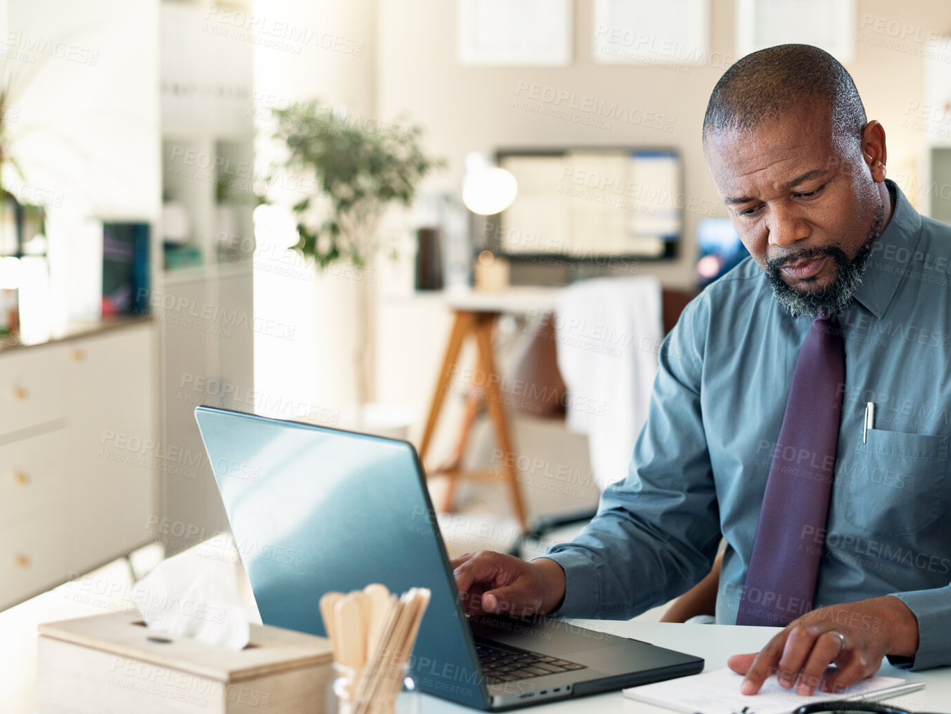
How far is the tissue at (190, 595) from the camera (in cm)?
87.4
